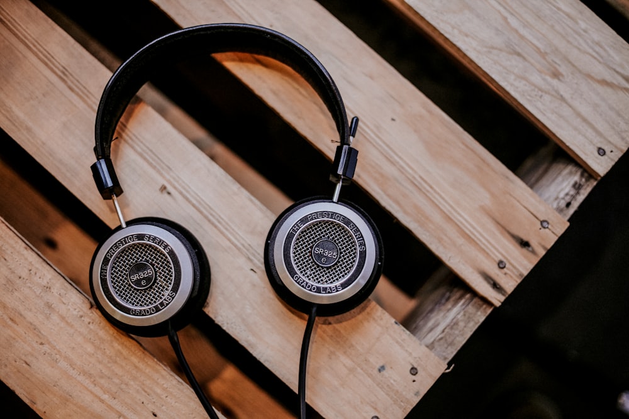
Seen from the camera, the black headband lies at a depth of 359 millimetres.
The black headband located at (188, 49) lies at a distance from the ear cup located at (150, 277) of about 148 millimetres.
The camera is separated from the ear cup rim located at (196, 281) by 336 millimetres.
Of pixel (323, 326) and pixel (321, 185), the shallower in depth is pixel (323, 326).
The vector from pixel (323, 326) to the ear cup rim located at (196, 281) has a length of 89 millimetres.
